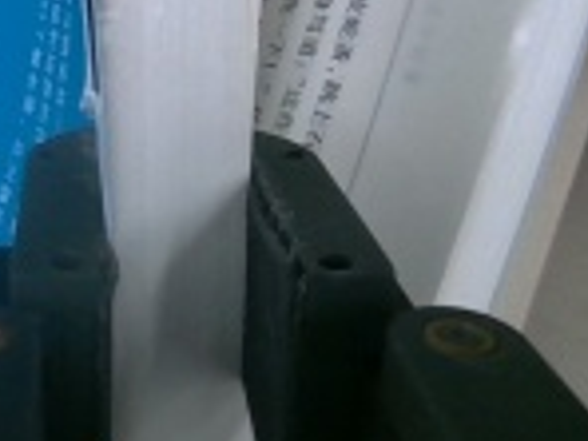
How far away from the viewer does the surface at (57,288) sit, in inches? 3.1 in or so.
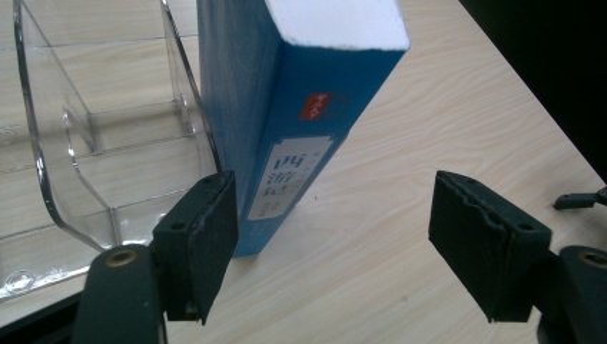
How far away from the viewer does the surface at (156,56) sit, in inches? 13.0 in or so.
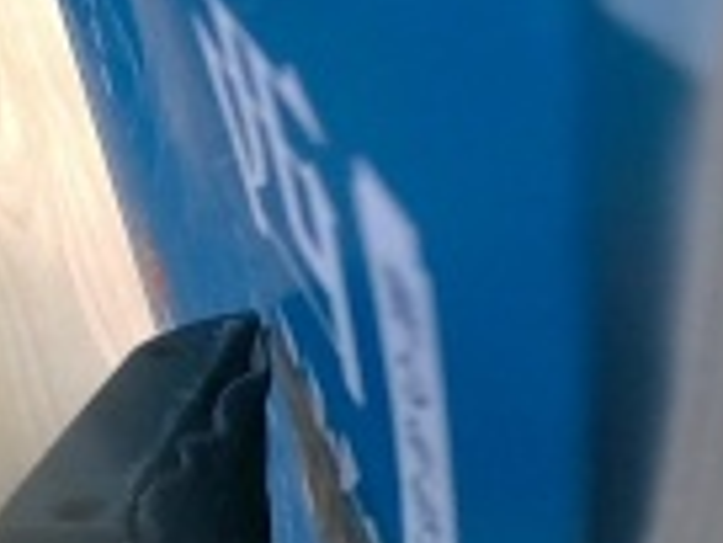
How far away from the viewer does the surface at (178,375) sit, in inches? 3.6 in or so.
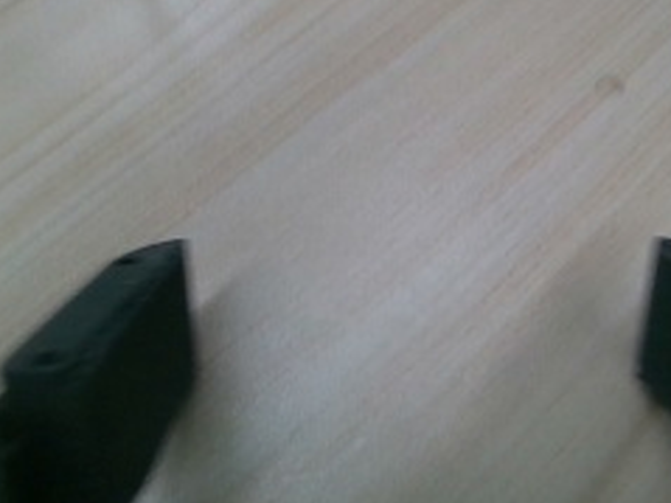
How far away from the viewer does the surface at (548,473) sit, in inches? 3.8 in or so.
